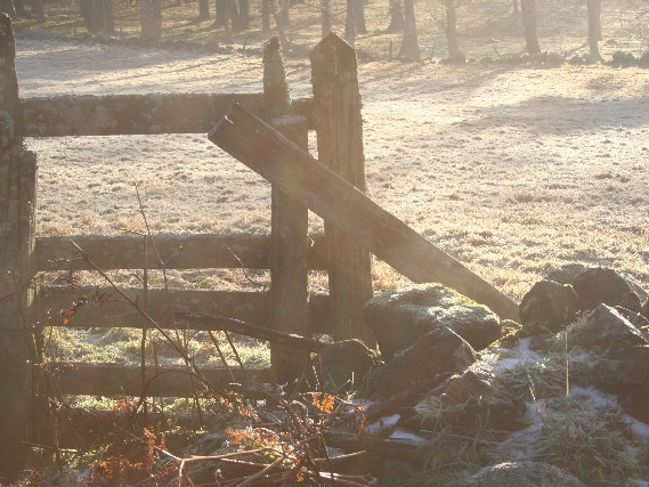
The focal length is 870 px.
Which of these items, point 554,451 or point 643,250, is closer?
point 554,451

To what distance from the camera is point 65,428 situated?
15.5 feet

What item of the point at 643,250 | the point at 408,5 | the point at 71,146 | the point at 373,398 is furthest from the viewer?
the point at 408,5

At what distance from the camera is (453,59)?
4449cm

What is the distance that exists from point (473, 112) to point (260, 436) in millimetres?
26406

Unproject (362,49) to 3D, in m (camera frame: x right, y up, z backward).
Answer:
(2.16, 11.12, -49.90)

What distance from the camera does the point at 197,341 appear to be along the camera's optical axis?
7330 mm

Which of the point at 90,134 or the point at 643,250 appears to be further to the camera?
the point at 643,250

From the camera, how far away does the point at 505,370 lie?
3.91 m

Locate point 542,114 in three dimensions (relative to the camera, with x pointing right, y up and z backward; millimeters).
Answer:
(6867, 4063, -27408)

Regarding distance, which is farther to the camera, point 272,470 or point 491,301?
point 491,301

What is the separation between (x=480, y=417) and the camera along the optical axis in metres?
3.44

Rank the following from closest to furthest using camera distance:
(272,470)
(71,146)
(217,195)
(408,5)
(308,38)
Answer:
(272,470) < (217,195) < (71,146) < (408,5) < (308,38)

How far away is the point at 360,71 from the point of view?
1587 inches

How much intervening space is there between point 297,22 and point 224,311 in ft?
210

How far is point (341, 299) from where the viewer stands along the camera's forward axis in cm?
508

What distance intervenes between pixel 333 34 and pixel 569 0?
259 ft

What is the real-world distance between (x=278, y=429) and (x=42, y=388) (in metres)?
1.89

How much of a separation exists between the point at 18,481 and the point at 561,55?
149 feet

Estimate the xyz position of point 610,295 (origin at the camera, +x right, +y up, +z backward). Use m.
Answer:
(1.59, -0.29, -4.82)

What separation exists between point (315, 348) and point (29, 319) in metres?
2.03

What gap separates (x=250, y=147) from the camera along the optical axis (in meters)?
4.35

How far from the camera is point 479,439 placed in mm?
3345
